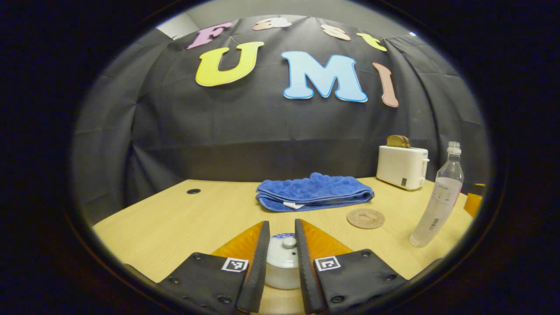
Operator: Along the viewing direction, how far away is the spot at pixel (229, 206)?
Robot: approximately 14.1 inches
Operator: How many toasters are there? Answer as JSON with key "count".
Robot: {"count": 1}
Operator: How far does the spot at pixel (378, 147) lie from the point of view of this shot?
Robot: approximately 21.3 inches
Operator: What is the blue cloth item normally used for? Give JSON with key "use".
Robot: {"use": "drying or wiping things"}
Operator: Along the viewing direction, how far away is the coaster at (365, 218)?
Robot: approximately 9.8 inches
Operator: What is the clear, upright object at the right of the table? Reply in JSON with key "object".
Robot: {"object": "bottle"}
Operator: closer to camera: the folded blue towel at (313, 192) or the spot at (282, 267)?
Robot: the spot at (282, 267)
